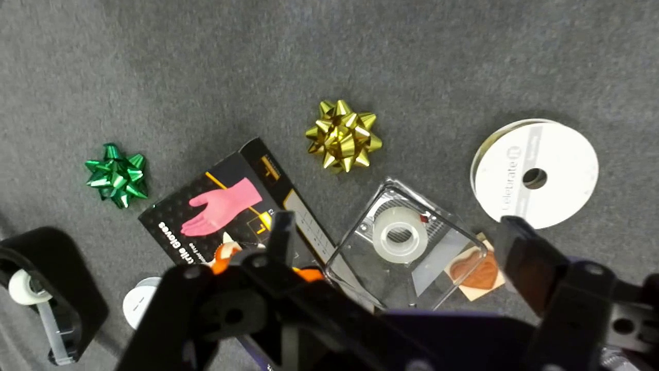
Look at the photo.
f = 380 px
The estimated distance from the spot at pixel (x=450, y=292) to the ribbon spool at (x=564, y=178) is 15.5 centimetres.
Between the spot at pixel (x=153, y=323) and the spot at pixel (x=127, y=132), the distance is 36.6 centimetres.
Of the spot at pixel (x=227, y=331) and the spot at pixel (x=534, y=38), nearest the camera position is the spot at pixel (x=227, y=331).
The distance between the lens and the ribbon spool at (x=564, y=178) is 33.0 centimetres.
